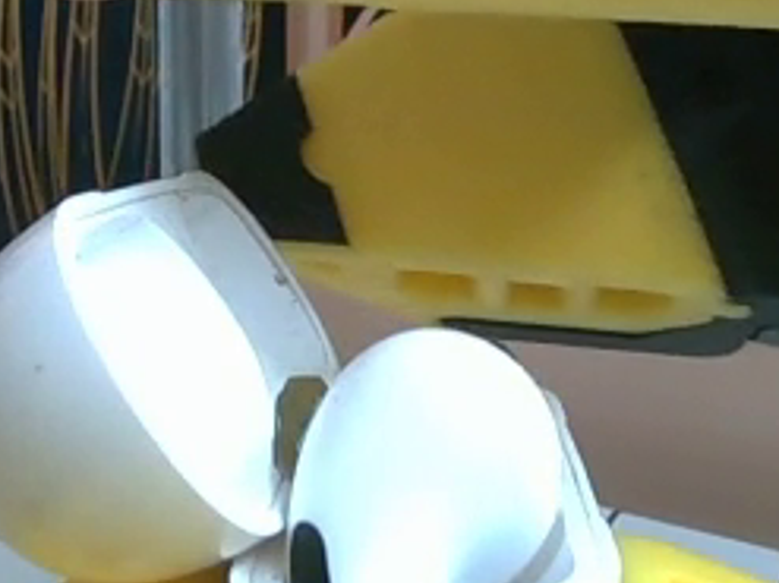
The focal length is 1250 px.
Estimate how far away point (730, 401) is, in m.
0.737
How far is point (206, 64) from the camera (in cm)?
84.5
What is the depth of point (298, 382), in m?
0.072
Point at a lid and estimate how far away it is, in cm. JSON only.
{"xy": [118, 360], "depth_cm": 6.4}
